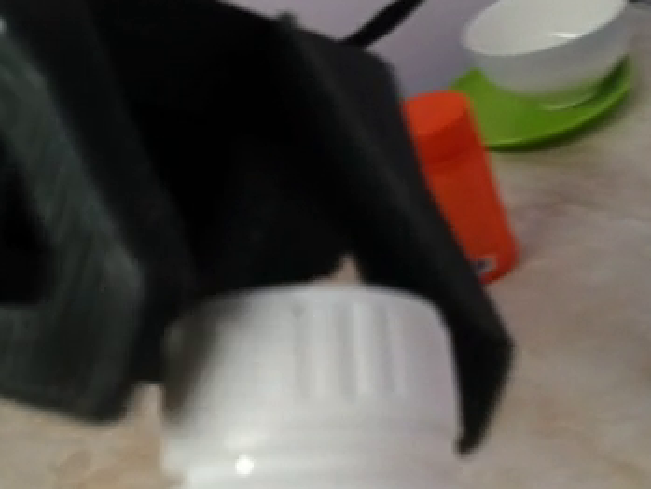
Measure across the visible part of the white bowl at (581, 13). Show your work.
Actual span ≈ 10.8 cm
Opposite edges: (480, 70), (625, 22)
Span in pixels = sqrt((625 - 480)^2 + (70 - 22)^2) = 153 px
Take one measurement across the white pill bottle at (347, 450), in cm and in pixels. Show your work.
Actual span ≈ 2.7 cm
Opposite edges: (165, 450), (454, 450)
Span in pixels = 454 - 165 = 289 px
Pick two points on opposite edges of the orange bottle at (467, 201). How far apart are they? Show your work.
Actual span ≈ 11.5 cm
Opposite edges: (431, 93), (493, 279)
Span in pixels = sqrt((493 - 431)^2 + (279 - 93)^2) = 196 px
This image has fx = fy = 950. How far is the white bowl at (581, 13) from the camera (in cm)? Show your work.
Depth = focal length * actual span / span in pixels = 950 * 10.8 / 153 = 67.1 cm
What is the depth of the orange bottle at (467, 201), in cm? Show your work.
Depth = focal length * actual span / span in pixels = 950 * 11.5 / 196 = 55.7 cm
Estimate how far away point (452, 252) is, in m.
0.11
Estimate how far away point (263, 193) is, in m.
0.15
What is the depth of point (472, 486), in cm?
42.8
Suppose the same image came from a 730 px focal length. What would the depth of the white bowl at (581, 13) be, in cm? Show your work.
Depth = focal length * actual span / span in pixels = 730 * 10.8 / 153 = 51.5 cm
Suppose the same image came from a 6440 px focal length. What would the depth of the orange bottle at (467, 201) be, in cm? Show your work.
Depth = focal length * actual span / span in pixels = 6440 * 11.5 / 196 = 377.9 cm
